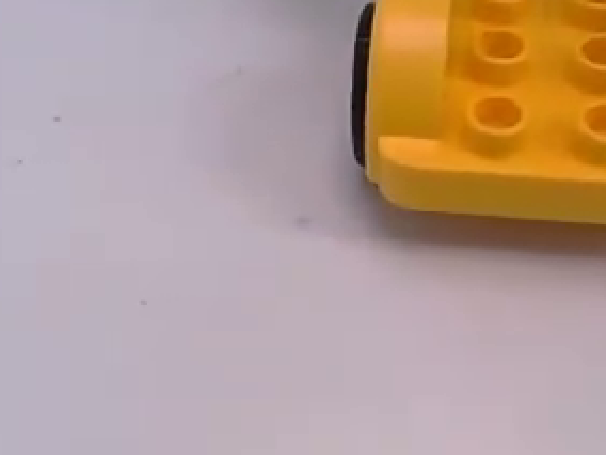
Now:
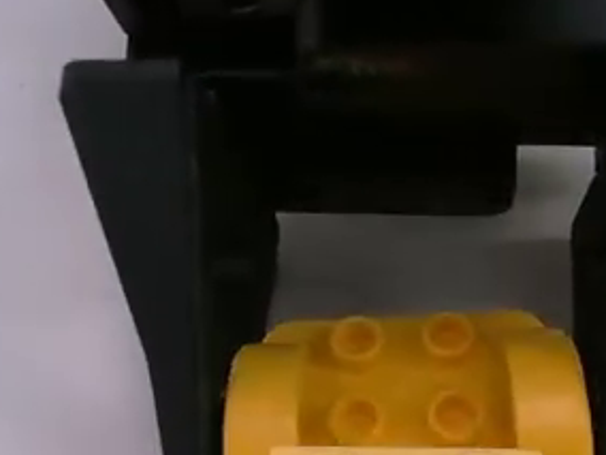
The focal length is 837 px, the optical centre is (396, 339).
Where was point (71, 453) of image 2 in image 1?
out of view
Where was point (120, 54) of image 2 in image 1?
out of view
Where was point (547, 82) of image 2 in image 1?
out of view
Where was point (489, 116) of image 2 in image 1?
out of view
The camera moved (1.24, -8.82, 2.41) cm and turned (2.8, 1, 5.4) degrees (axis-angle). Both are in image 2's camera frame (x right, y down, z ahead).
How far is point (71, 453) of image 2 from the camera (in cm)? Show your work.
Match in image 1: out of view, so can't triangulate
Estimated depth ≈ 15.9 cm
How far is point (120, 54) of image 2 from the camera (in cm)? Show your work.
Match in image 1: out of view, so can't triangulate
Estimated depth ≈ 23.6 cm
